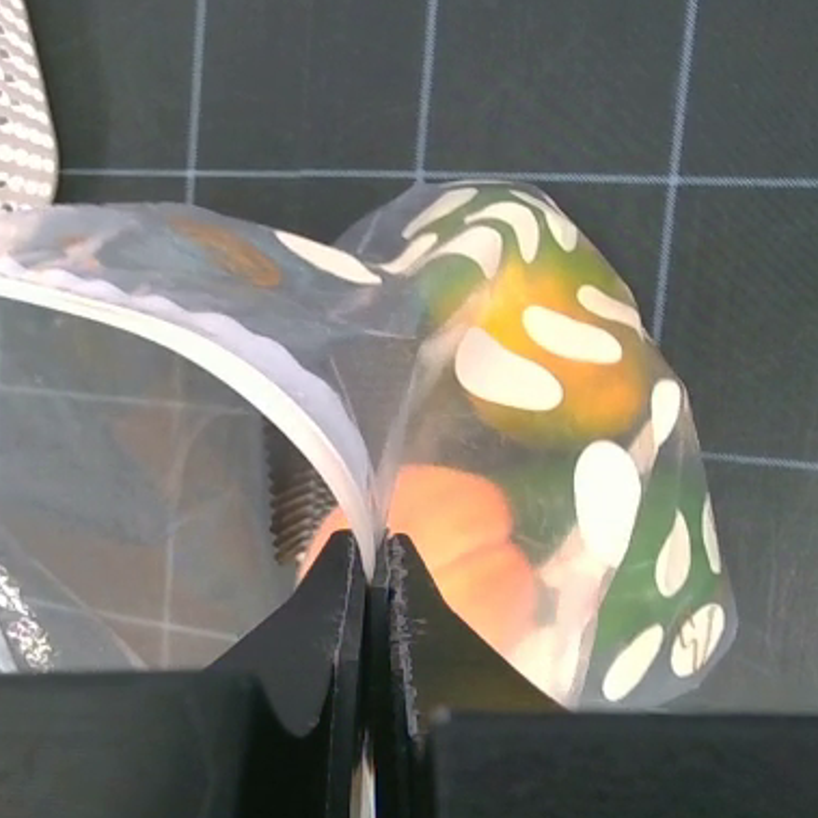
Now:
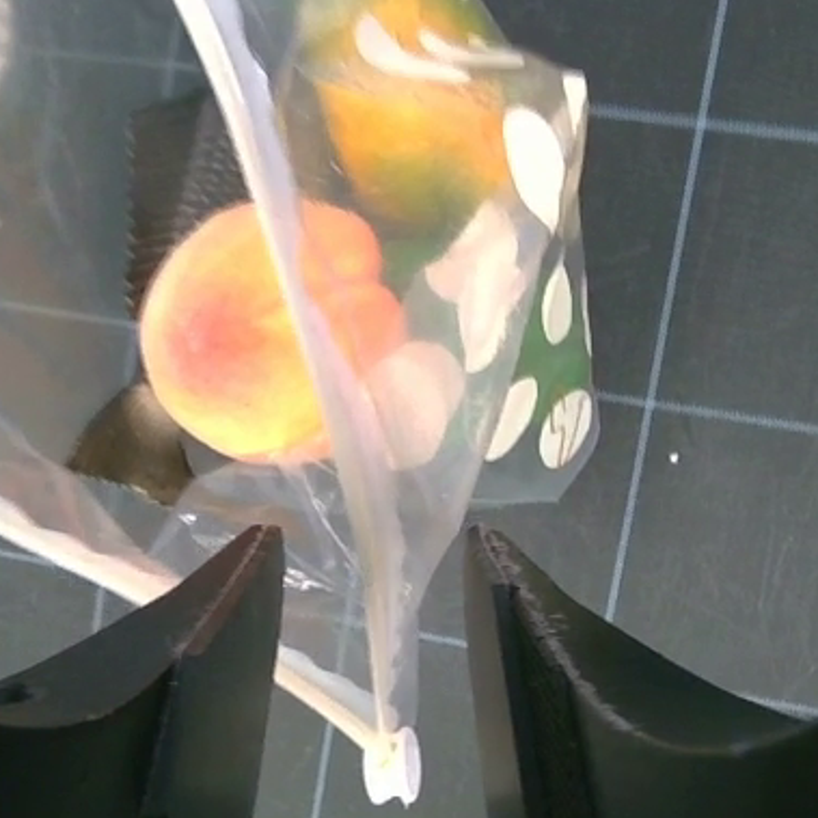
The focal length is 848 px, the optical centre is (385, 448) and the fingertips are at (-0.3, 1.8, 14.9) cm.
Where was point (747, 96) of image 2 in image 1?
[717, 148]
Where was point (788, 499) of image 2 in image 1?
[788, 535]
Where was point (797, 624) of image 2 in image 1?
[806, 656]
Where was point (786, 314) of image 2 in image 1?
[772, 356]
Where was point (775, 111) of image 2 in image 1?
[746, 160]
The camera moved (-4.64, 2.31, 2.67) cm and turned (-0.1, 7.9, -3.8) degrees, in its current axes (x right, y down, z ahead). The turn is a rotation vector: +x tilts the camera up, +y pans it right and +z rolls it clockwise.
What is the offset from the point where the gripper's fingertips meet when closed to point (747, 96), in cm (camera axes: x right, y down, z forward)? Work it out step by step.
In image 1: (717, 148)
Lens distortion: small
With the camera's turn undone = (717, 148) rotated by (0.1, -7.9, 3.8) degrees = (607, 177)
Disparity in x = 607 - 747 = -140 px
Pixels from centre = 607 - 385 = 222 px
Depth = (focal length × move right - pixels from centre × move ahead) / disparity = (848 × (-4.64) - 222 × 2.67) / (-140) = (-3934.72 - 592.74) / (-140) = -4527.46 / (-140) = 32.3 cm
Right of the camera ≈ 14.0 cm
Down from the camera ≈ -13.6 cm
From the fingertips = (right, down, depth) - fingertips = (14.0, -13.6, 32.3) - (-0.3, 1.8, 14.9) = (14.3, -15.4, 17.4) cm
Would the fingertips close on that exact spot? no
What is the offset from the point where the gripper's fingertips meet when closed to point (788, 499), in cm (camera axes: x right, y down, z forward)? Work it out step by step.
In image 1: (788, 535)
Lens distortion: small
With the camera's turn undone = (788, 535) rotated by (0.1, -7.9, 3.8) degrees = (647, 550)
Disparity in x = 647 - 788 = -141 px
Pixels from centre = 647 - 385 = 262 px
Depth = (focal length × move right - pixels from centre × move ahead) / disparity = (848 × (-4.64) - 262 × 2.67) / (-141) = (-3934.72 - 699.54) / (-141) = -4634.26 / (-141) = 32.9 cm
Right of the camera = (x - centre x) × depth / focal length = (788 - 385) × 32.9 / 848 = 15.6 cm
Down from the camera = (y - centre y) × depth / focal length = (499 - 448) × 32.9 / 848 = 2.0 cm
From the fingertips = (right, down, depth) - fingertips = (15.6, 2.0, 32.9) - (-0.3, 1.8, 14.9) = (15.9, 0.2, 18.0) cm
Would the fingertips close on that exact spot? no
